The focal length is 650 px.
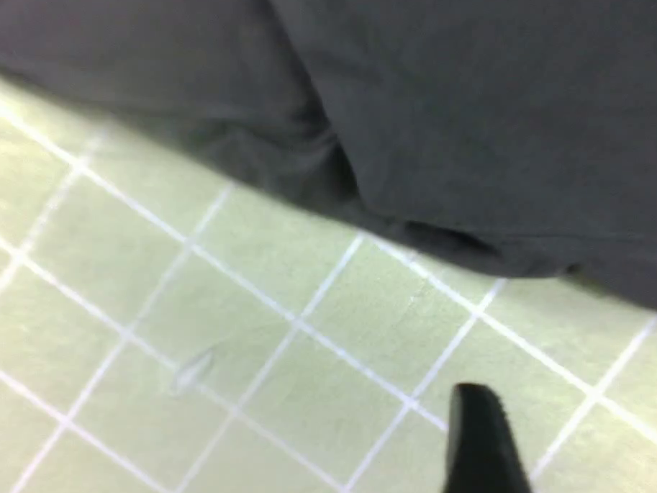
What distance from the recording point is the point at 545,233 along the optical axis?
0.711 ft

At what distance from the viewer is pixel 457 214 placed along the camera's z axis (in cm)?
22.0

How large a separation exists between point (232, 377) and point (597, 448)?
0.422 ft

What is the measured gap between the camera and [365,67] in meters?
0.227

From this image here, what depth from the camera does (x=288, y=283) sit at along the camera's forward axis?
0.229m

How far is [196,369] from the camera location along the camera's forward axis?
23.5 cm

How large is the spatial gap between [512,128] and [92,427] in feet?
0.600

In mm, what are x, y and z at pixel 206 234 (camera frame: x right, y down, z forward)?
(-43, -4, 233)

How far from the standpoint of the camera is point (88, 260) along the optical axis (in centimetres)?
24.0

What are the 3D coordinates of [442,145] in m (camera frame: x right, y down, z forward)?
(0.039, -0.035, 0.222)

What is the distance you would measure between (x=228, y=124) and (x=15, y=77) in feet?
0.262

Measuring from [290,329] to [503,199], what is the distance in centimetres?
8.6

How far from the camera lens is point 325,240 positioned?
22.8 centimetres

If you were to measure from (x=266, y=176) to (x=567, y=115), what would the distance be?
4.10 inches

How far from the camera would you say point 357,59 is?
227 millimetres

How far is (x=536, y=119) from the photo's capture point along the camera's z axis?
0.218 meters

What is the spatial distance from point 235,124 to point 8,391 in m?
0.129

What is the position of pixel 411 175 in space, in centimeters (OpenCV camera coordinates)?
(2.9, -2.4, 22.2)
